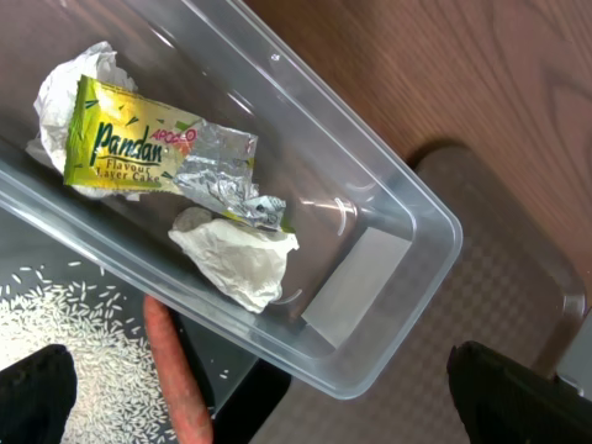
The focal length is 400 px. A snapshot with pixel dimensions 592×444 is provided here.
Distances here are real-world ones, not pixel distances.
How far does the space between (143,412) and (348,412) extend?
186 mm

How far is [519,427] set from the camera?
3.03 inches

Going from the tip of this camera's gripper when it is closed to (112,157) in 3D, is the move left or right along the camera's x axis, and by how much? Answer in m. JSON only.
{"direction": "left", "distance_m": 0.091}

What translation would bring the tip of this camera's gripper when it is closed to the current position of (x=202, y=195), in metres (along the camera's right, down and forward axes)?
(-0.048, -0.050, 0.148)

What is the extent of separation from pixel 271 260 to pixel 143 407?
14.8 cm

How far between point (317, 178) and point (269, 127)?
0.184ft

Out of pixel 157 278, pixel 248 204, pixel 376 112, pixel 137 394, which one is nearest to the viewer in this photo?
pixel 157 278

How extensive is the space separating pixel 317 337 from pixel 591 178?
37.4cm

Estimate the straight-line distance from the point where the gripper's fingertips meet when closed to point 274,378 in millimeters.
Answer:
240

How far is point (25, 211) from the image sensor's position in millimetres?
162

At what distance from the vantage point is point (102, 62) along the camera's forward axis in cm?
21.1

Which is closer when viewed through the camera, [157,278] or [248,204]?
[157,278]

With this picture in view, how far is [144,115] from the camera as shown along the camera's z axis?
217 mm

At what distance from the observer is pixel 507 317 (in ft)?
1.453

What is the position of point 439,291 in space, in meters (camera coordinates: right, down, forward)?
(0.136, 0.067, 0.396)

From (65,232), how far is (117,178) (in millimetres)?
51

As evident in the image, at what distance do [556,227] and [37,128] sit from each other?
495 millimetres

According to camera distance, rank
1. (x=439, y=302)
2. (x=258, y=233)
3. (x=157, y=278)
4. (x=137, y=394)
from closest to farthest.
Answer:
(x=157, y=278)
(x=258, y=233)
(x=137, y=394)
(x=439, y=302)

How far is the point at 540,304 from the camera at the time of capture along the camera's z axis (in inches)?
18.14

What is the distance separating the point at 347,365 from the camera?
25.8cm

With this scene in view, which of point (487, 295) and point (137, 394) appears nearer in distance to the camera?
point (137, 394)

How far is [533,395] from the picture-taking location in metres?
0.073

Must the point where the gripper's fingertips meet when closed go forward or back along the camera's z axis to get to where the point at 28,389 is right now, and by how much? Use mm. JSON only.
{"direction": "back", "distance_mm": 22}

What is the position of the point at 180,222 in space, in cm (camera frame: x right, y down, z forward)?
(-7.6, 0.0, 25.6)

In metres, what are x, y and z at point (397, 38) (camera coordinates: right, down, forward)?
(0.081, -0.148, 0.332)

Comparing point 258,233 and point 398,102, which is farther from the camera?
point 398,102

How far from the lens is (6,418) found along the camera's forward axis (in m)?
0.066
